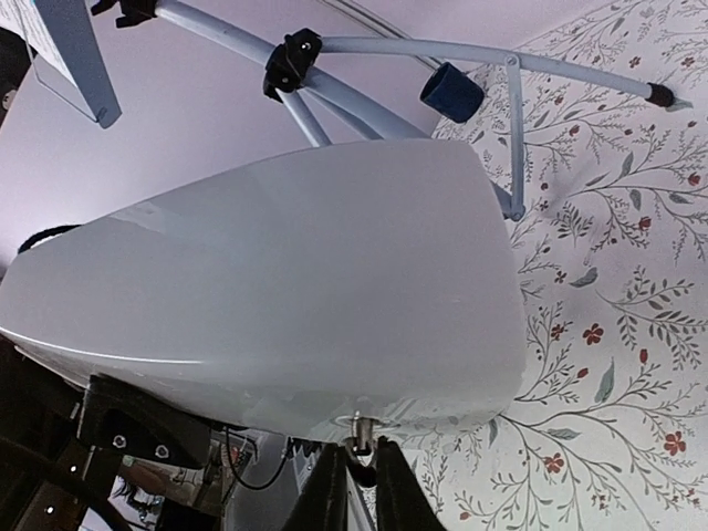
(1) depth of the surface at (608, 121)
Use mm. Answer in a sentence.
Solution: Relative to the camera, the surface at (608, 121) sits at a depth of 297 mm.
(2) Work out how much farther the surface at (488, 483) lies from the camera than the surface at (185, 279) does. Use mm. Answer in a sentence.
Solution: From the camera, the surface at (488, 483) is more distant than the surface at (185, 279) by 147 mm.
(3) Who's closer to the camera, the surface at (521, 268) or the surface at (127, 40)? Answer in a sentence.
Solution: Between the surface at (521, 268) and the surface at (127, 40), the one closer to the camera is the surface at (521, 268).
(4) The surface at (634, 177) is how far from the camera in mm? Answer in a sentence.
Solution: The image puts the surface at (634, 177) at a depth of 249 mm.
(5) If you measured straight from the surface at (127, 40) to the surface at (521, 268) with a ruler, what would you get in mm? Answer in a sentence.
Solution: The surface at (521, 268) lies at a distance from the surface at (127, 40) of about 876 mm.
(6) Measure the straight-line distance from the surface at (608, 121) to the surface at (185, 279). Use mm. Answer in a sentence.
Solution: Measured point to point, the surface at (608, 121) and the surface at (185, 279) are 386 mm apart.
(7) Looking at this photo, what's the depth of the surface at (570, 489) in mm? Answer in a sentence.
Solution: The distance between the lens and the surface at (570, 489) is 187 mm.
